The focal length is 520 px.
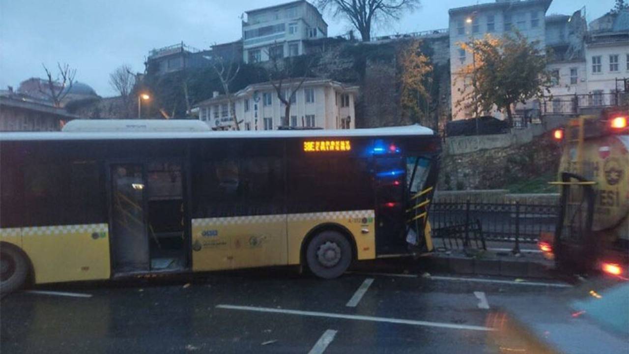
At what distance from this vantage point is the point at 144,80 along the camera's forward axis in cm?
6994

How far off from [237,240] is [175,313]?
228 cm

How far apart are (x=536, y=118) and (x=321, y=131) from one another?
29.3 metres

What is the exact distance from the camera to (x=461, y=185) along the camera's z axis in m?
28.2

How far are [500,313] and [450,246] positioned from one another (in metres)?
5.08

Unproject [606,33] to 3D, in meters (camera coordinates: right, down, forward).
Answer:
(26.78, -13.16, 47.62)

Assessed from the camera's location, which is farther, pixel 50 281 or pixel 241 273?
pixel 241 273

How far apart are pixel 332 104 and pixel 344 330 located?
1817 inches

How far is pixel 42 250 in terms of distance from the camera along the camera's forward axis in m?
9.32

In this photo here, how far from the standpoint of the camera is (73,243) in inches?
371

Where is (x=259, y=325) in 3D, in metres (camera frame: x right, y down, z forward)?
(-0.78, 2.10, 7.36)

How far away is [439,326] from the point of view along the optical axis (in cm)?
722

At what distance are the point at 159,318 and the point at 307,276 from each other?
12.4 ft

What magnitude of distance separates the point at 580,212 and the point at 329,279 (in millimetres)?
4731

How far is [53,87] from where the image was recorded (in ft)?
143

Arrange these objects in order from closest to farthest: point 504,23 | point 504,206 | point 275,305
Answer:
1. point 275,305
2. point 504,206
3. point 504,23

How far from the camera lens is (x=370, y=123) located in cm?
5619

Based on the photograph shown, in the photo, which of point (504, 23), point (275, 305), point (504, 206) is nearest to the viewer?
point (275, 305)

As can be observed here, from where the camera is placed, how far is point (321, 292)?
373 inches

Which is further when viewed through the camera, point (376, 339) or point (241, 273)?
point (241, 273)

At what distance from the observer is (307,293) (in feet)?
30.9

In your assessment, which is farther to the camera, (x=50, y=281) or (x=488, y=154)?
(x=488, y=154)

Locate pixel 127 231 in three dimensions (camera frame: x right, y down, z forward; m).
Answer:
(-3.54, 1.04, 9.82)
